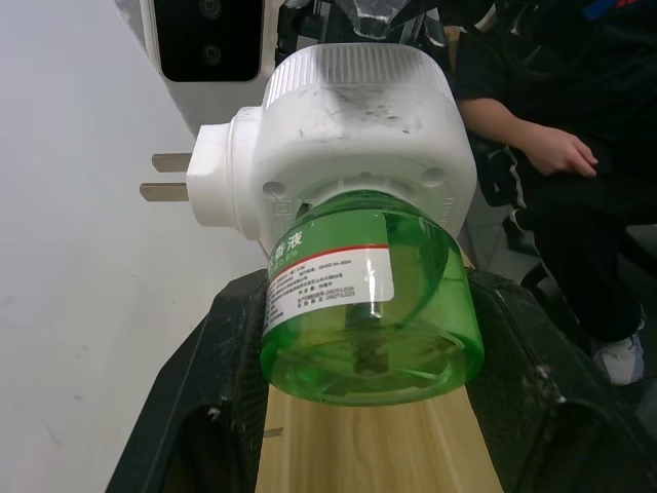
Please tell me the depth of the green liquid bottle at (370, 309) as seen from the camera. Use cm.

6cm.

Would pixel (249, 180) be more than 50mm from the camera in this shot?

Yep.

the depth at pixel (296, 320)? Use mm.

66mm.

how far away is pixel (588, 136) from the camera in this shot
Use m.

0.86m.

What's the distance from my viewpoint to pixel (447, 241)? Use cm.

8cm.

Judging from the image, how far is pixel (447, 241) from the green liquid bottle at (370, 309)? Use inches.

1in.

